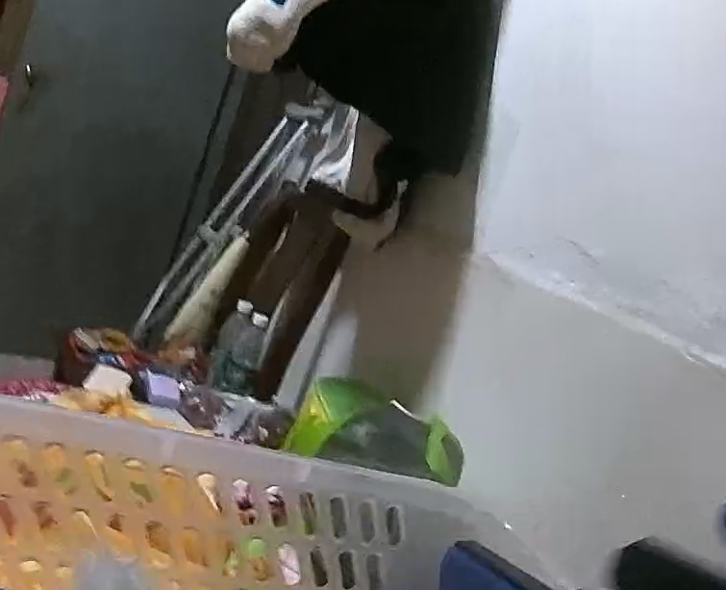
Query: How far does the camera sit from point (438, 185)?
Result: Its depth is about 136.2 cm.
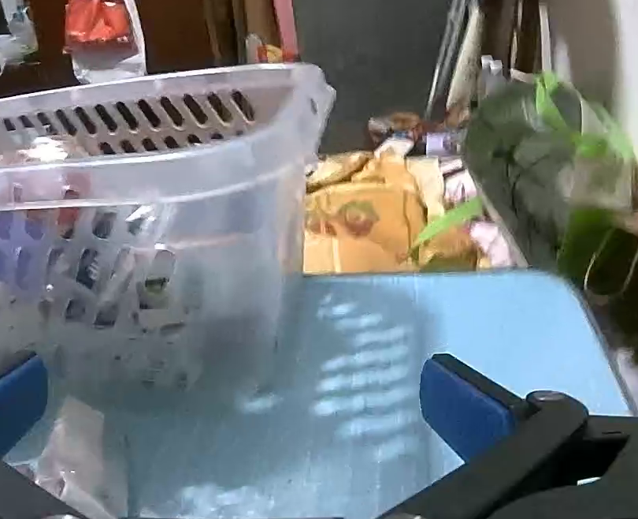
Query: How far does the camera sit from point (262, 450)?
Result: Its depth is about 24.3 cm.
